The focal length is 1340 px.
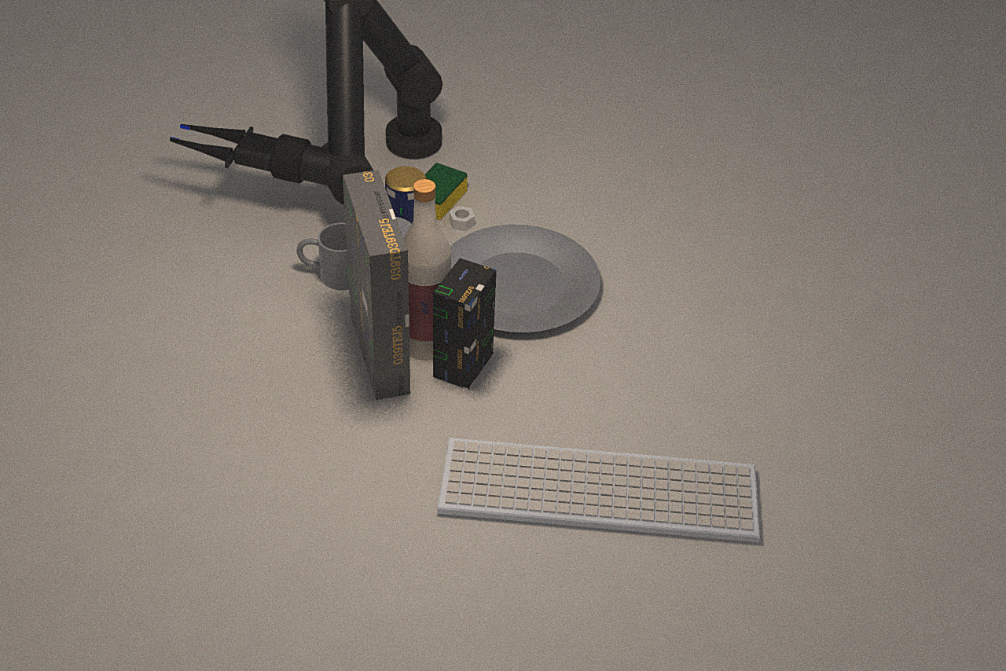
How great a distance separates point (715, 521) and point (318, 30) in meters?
1.414

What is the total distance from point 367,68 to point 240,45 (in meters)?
0.265

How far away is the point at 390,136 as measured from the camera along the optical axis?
2.399 metres

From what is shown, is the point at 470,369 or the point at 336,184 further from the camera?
the point at 336,184

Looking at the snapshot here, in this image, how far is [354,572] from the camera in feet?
5.737

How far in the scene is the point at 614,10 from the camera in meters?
2.810

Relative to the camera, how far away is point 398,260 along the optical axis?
180.2cm

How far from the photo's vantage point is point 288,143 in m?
2.175

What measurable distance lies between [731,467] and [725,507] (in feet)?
0.237

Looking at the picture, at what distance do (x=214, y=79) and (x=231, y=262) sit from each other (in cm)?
54.6

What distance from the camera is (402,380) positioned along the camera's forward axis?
1960 mm

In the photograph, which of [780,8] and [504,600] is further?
[780,8]

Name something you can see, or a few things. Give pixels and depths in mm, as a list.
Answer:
- nut [461, 218]: 2256 mm
- box [464, 323]: 1907 mm

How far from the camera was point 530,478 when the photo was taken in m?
1.857

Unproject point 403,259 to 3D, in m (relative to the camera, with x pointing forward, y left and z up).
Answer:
(1.803, 0.133, 0.102)

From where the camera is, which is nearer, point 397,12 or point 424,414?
point 424,414

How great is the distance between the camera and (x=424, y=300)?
1.953 meters

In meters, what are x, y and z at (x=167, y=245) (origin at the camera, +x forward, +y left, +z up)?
(2.211, 0.551, 0.148)
